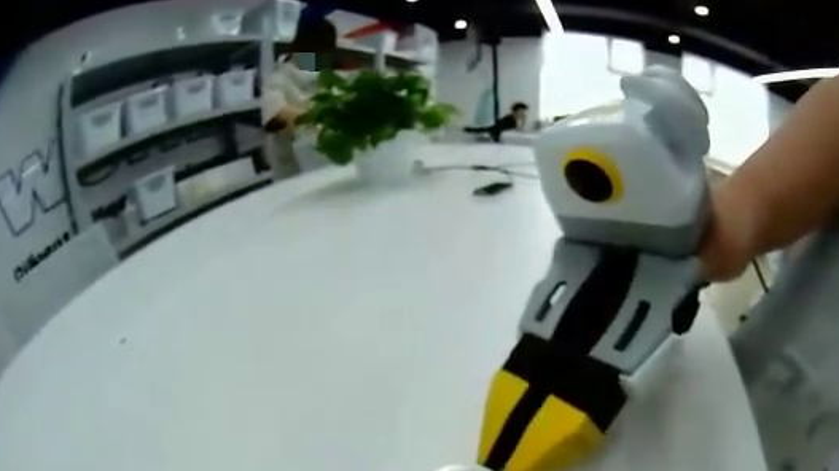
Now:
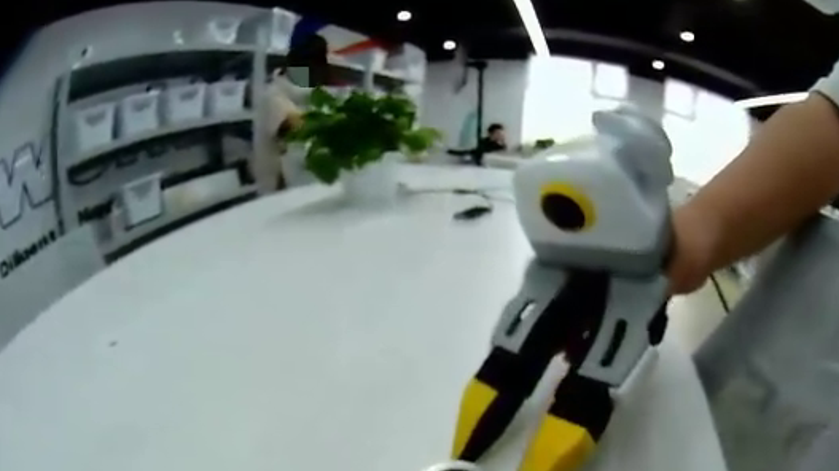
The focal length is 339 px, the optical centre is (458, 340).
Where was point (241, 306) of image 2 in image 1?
[251, 294]
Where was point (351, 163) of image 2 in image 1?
[364, 143]
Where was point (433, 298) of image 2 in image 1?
[453, 278]
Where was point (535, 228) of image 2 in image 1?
[560, 200]
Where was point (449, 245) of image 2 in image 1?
[469, 224]
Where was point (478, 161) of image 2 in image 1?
[496, 138]
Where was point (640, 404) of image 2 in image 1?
[677, 394]
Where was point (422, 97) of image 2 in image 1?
[436, 77]
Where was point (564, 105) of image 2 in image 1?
[581, 81]
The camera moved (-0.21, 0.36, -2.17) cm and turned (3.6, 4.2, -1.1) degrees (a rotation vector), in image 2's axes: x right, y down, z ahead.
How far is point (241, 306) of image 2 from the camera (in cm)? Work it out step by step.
In image 1: (251, 294)
Lens distortion: too large to triangulate
Estimated depth ≈ 32.2 cm
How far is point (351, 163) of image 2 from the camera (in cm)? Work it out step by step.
In image 1: (364, 143)
Lens distortion: too large to triangulate
Estimated depth ≈ 65.6 cm
